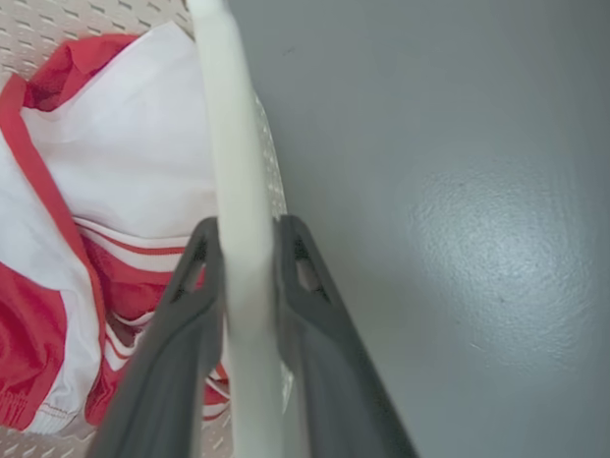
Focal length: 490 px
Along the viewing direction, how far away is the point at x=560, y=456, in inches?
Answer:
Around 8.9 in.
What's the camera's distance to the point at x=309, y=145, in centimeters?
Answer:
Its depth is about 23.9 cm.
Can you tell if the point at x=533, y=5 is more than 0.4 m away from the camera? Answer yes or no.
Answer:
no
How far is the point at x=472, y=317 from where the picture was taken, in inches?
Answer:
Looks like 9.0 in.
